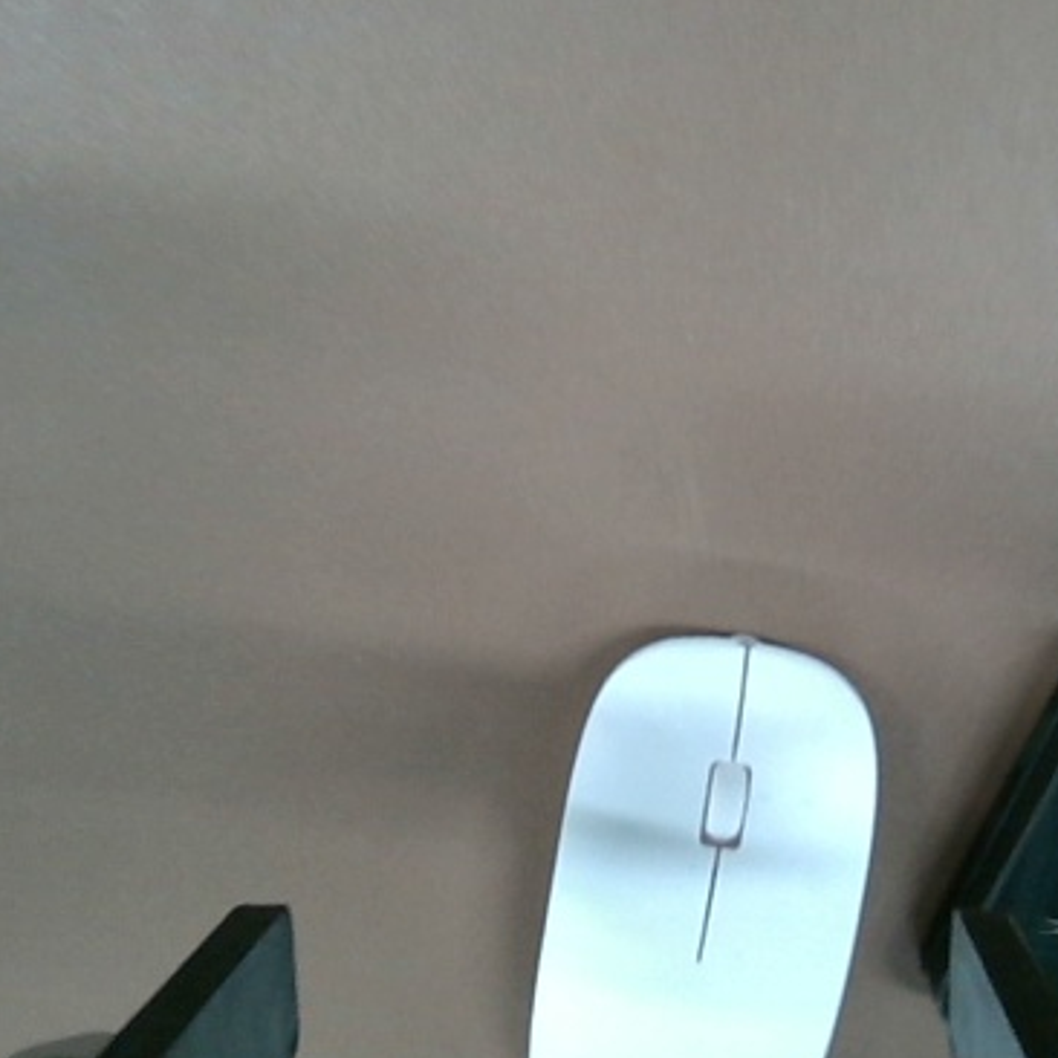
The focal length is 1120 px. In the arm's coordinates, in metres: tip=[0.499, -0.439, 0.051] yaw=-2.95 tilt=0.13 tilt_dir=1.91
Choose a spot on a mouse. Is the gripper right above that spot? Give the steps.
Mouse: pixel (721, 810)
Going straight down, the gripper lands at: (630, 874)
Error right in the image ~ 0.015 m
Error up in the image ~ 0.011 m
Image right, in the arm's axes = (cos(yaw), sin(yaw)) = (cos(-2.95), sin(-2.95)) = (-0.982, -0.190)
Image up, in the arm's axes = (-sin(yaw), cos(yaw)) = (0.190, -0.982)
Move = error right * image right + error up * image up = 0.015 * (-0.982, -0.190) + 0.011 * (0.190, -0.982) = (-0.013, -0.014) m
Target = tip + move = (0.499, -0.439) + (-0.013, -0.014) = (0.486, -0.453) m
Length of the move = sqrt((-0.013)**2 + (-0.014)**2) = 0.019 m
Lined up (within 0.02 m)? 0.019 < 0.02, so yes
